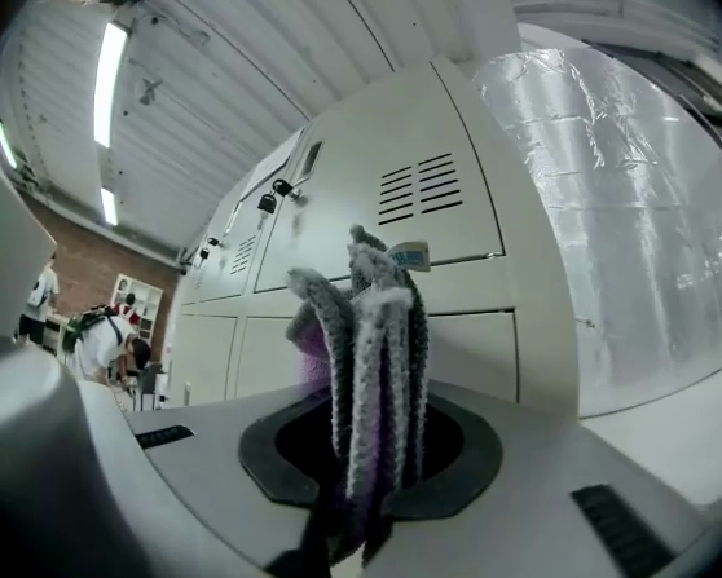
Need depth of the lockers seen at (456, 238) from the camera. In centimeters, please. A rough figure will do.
11 centimeters
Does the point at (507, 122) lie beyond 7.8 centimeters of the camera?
yes
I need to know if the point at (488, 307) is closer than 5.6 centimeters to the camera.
no
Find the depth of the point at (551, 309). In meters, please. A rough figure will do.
0.07 meters
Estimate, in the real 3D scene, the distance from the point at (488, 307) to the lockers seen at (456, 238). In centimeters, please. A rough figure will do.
5 centimeters
